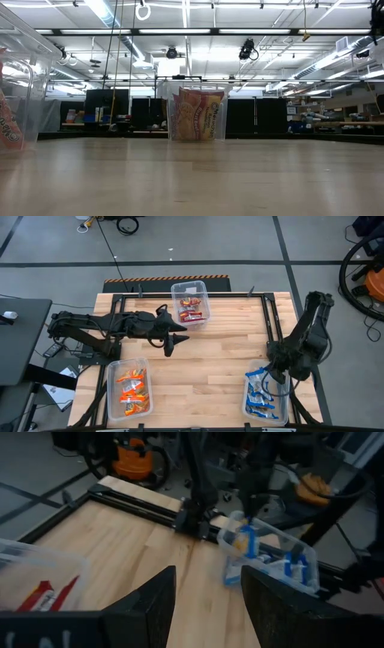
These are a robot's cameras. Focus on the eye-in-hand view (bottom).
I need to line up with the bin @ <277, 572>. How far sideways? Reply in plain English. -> About 183 mm to the right.
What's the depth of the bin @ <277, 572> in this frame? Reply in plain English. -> Looks like 447 mm.
